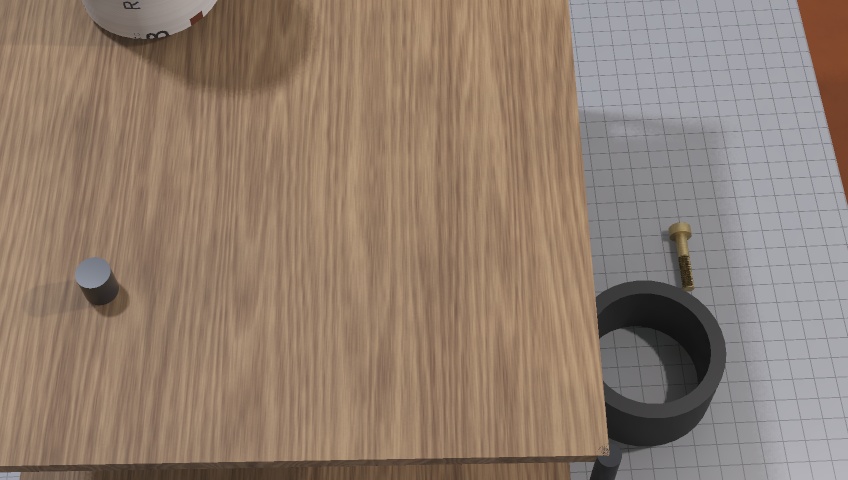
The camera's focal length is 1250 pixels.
The surface at (218,159) and the bolt at (681,238) sit about 41 cm from each other.
The surface at (257,39) lies at roughly 59 cm from the camera.
The cap at (97,281) is at a depth of 51 cm.
For the surface at (155,31) versus the bolt at (681,238), closer to the camera is the surface at (155,31).
distance from the surface at (542,397) to the cap at (97,281) is roughly 19 cm
The depth at the surface at (542,397) is 50 cm.
In camera coordinates, the surface at (218,159) has a depth of 56 cm.
The estimated depth of the surface at (278,67) from the camera is 58 cm.
